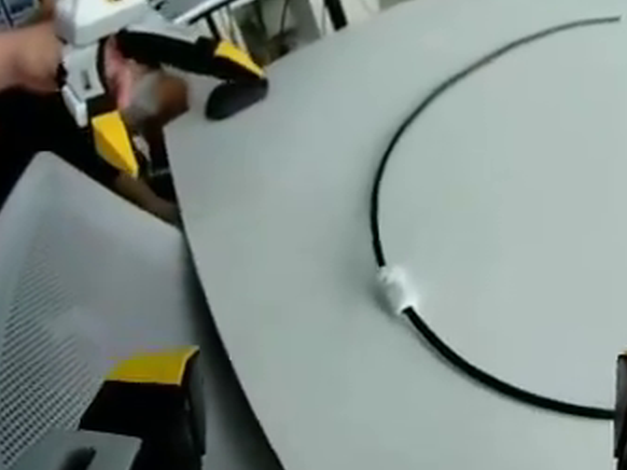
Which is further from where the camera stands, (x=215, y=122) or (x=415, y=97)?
(x=215, y=122)

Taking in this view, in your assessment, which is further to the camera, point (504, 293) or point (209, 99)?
point (209, 99)

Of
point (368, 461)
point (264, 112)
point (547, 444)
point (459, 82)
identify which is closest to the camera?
point (547, 444)

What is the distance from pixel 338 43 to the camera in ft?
1.866

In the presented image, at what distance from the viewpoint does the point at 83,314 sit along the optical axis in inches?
9.86

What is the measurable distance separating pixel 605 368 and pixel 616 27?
0.480 meters

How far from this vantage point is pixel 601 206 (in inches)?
9.06

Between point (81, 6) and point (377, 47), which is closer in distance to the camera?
point (81, 6)

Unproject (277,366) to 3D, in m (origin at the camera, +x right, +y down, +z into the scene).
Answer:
(-0.027, 0.088, 0.254)

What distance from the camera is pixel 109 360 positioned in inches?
9.51

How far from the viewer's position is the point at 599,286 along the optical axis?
0.198 metres

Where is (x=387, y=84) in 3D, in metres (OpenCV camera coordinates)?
(0.084, -0.176, 0.435)

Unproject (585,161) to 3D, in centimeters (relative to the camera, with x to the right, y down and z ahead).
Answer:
(21.7, -5.4, 26.0)

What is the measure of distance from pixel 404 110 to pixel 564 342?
0.285 metres

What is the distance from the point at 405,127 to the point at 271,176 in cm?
14.1

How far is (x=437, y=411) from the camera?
19.8 cm

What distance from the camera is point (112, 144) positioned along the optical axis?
22.6 centimetres

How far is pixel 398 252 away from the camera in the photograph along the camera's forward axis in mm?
278

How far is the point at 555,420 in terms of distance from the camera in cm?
16.5

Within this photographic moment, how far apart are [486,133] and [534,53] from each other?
17.6cm

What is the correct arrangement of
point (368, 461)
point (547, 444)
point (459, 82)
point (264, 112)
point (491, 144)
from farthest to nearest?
1. point (264, 112)
2. point (459, 82)
3. point (491, 144)
4. point (368, 461)
5. point (547, 444)

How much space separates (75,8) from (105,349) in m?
0.231

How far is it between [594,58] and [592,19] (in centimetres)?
13.5
